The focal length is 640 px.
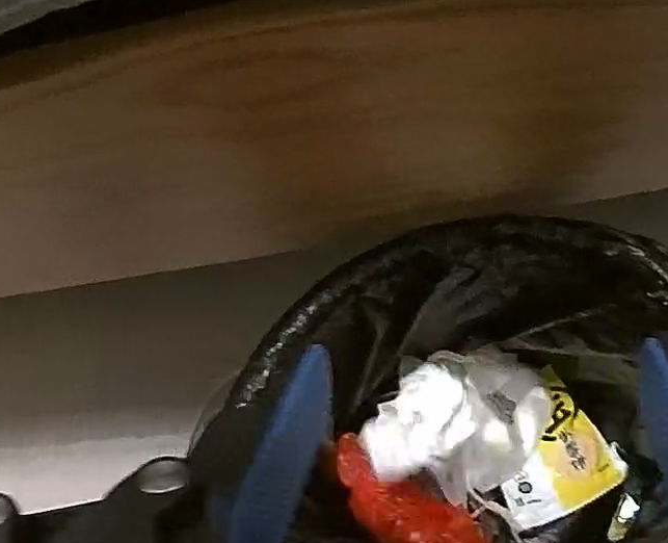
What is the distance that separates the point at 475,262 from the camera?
31.4 cm

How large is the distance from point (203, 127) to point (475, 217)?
153 millimetres

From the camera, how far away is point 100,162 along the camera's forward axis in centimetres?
21.3

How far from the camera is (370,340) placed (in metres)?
0.346

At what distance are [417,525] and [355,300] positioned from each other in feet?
0.537

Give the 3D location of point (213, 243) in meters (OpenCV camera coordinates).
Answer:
(-0.057, -0.012, 0.297)

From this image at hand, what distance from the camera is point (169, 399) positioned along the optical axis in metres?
0.562

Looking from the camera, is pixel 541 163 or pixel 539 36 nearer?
pixel 539 36

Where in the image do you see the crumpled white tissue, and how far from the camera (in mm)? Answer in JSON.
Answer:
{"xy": [430, 417], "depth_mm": 402}

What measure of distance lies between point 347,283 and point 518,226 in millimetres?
87

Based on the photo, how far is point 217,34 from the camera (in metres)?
0.160

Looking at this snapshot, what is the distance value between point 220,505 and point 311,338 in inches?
8.92

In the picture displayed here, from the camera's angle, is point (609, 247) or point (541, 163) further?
point (609, 247)

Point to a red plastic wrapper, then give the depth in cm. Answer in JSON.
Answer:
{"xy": [435, 542], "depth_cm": 37.3}

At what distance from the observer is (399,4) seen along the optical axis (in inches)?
6.11

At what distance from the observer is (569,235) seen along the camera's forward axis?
29.5cm

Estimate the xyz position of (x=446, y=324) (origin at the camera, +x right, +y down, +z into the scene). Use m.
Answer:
(0.064, 0.031, 0.365)

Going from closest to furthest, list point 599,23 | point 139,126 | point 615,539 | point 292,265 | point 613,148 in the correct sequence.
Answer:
point 599,23, point 139,126, point 613,148, point 615,539, point 292,265

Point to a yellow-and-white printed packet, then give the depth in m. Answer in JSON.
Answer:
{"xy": [570, 454], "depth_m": 0.416}

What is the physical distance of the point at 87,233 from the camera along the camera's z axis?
267 mm
